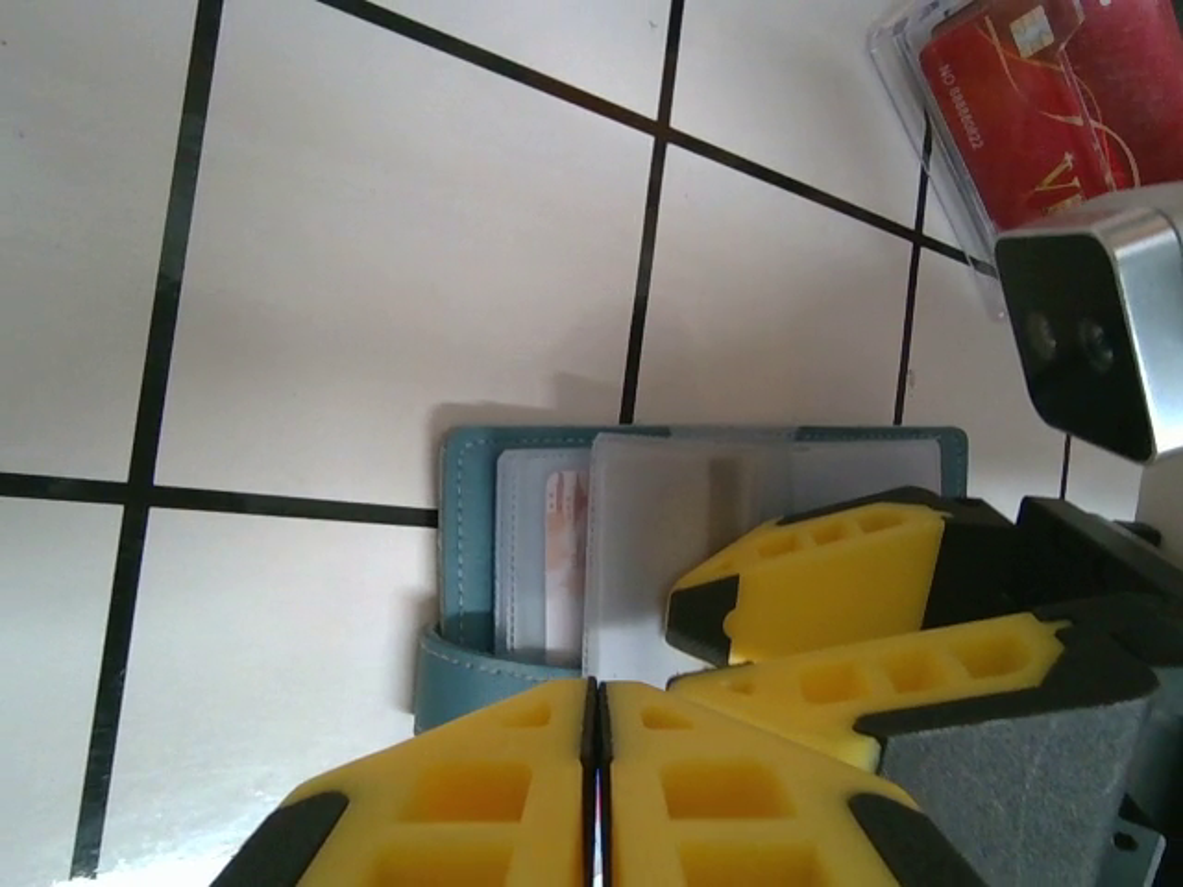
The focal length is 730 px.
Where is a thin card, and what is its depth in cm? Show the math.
Pixel: (564, 485)
Edge pixels: (566, 472), (566, 664)
Apparent span = 664 − 472 = 192 px
Actual span ≈ 4.3 cm
Depth = focal length × actual span ÷ apparent span = 730 × 4.3 ÷ 192 = 16.3 cm
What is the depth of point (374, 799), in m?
0.06
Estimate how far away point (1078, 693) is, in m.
0.10
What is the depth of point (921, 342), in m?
0.23
